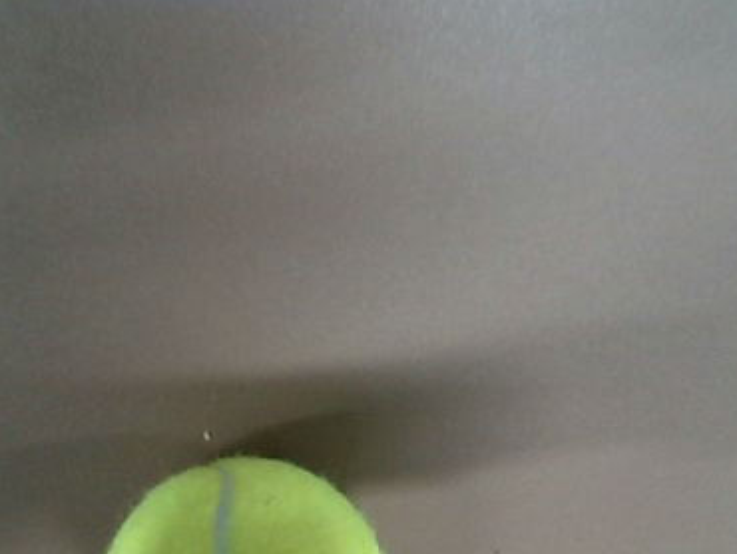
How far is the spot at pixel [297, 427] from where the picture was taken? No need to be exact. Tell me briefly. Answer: The spot at pixel [297, 427] appears at a camera distance of 20 centimetres.
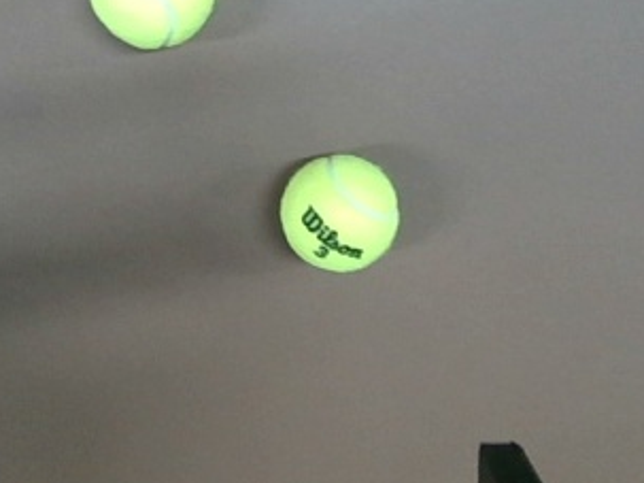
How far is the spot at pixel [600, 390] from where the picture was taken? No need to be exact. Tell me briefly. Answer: The spot at pixel [600, 390] appears at a camera distance of 56 centimetres.
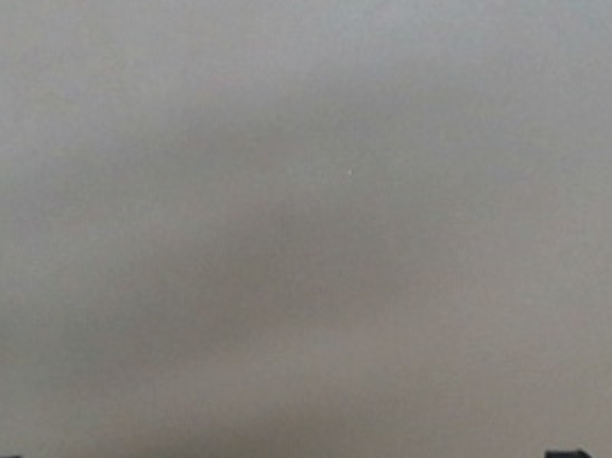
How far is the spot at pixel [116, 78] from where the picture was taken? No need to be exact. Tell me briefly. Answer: The spot at pixel [116, 78] appears at a camera distance of 56 centimetres.
